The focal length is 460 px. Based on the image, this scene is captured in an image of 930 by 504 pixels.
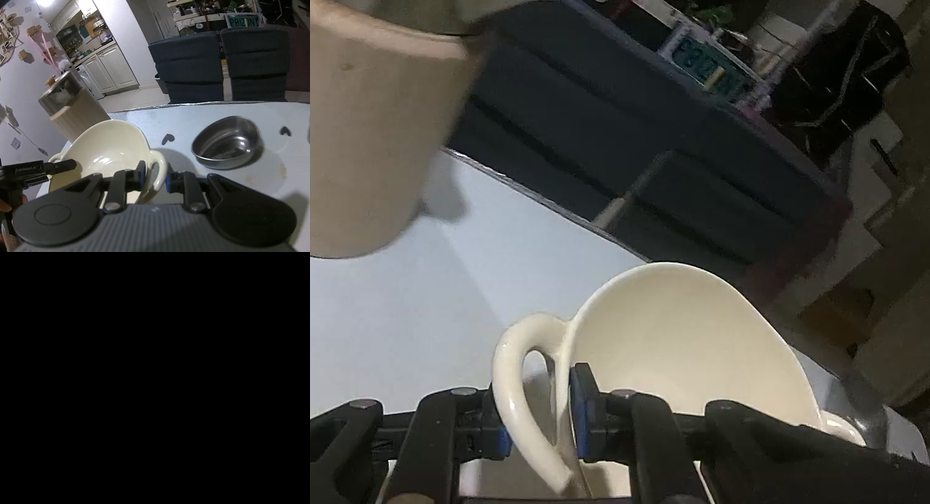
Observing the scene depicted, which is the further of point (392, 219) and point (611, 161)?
point (611, 161)

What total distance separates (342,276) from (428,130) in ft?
0.377

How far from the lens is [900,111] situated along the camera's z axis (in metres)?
1.845

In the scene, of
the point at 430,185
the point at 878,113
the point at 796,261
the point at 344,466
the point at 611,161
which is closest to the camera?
the point at 344,466

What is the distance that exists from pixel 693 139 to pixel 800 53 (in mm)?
1227

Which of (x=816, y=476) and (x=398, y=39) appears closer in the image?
(x=816, y=476)

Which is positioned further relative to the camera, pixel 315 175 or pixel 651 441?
pixel 315 175

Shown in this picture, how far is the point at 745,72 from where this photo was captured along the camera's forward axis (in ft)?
5.974

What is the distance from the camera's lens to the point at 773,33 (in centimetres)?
189.6

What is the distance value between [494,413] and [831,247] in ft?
8.447

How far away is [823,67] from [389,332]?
1946mm

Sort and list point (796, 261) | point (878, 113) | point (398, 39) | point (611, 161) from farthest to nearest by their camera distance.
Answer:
point (796, 261), point (878, 113), point (611, 161), point (398, 39)

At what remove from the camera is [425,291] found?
29.8cm

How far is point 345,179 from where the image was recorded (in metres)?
0.225

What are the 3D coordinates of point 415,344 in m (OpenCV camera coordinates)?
(-0.129, 0.059, 0.268)

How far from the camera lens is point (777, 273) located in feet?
7.338

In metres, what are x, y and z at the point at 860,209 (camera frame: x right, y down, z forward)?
(1.280, -0.223, 2.199)

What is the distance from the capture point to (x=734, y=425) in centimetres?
8.7

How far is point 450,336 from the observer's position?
0.289m

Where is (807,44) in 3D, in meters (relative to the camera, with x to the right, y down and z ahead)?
(0.805, -0.845, 1.666)

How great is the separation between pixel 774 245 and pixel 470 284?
868mm

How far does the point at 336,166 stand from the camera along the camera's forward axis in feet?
0.706

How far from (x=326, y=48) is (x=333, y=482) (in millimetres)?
195
